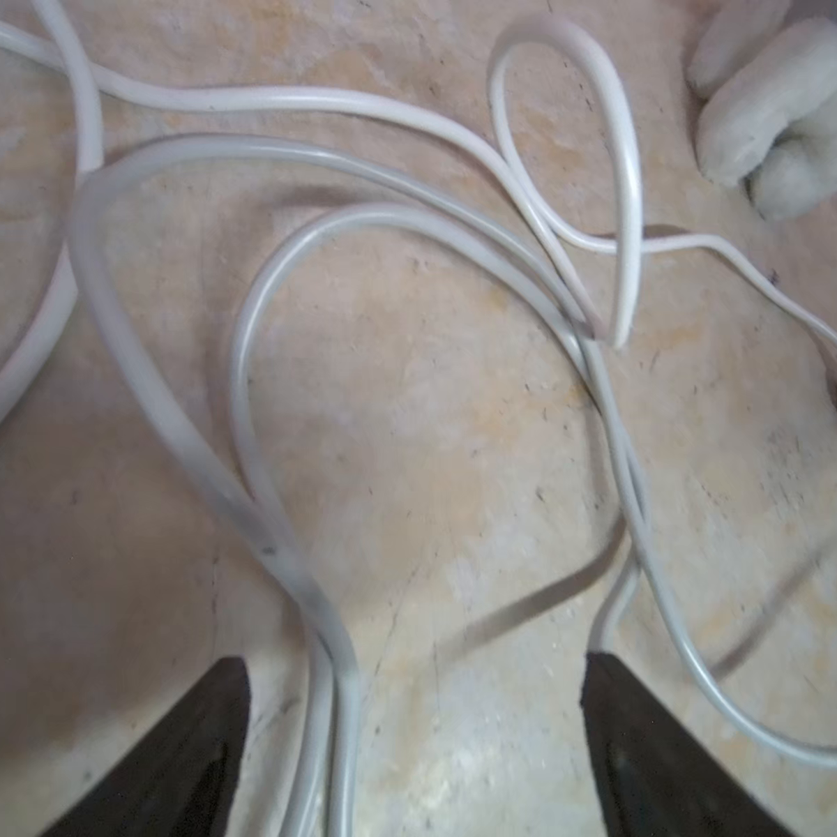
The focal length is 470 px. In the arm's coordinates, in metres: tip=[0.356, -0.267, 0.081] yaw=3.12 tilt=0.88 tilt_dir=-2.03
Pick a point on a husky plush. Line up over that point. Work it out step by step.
Husky plush: pixel (832, 82)
Going straight down, the gripper lands at: (323, 642)
Offset right in the image ≈ 0.282 m
Offset up in the image ≈ 0.289 m
Image right, in the arm's axes = (cos(yaw), sin(yaw)) = (cos(3.12), sin(3.12)) = (-1.000, 0.022)
Image up, in the arm's axes = (-sin(yaw), cos(yaw)) = (-0.022, -1.000)
Move = offset right · image right + offset up · image up = 0.282 · (-1.000, 0.022) + 0.289 · (-0.022, -1.000) = (-0.288, -0.283) m
New position = tip + move = (0.356, -0.267) + (-0.288, -0.283) = (0.068, -0.550) m
Distance to move = √((-0.288)² + (-0.283)²) = 0.404 m
Already lined up (within 0.02 m)? 0.404 ≥ 0.02, so no
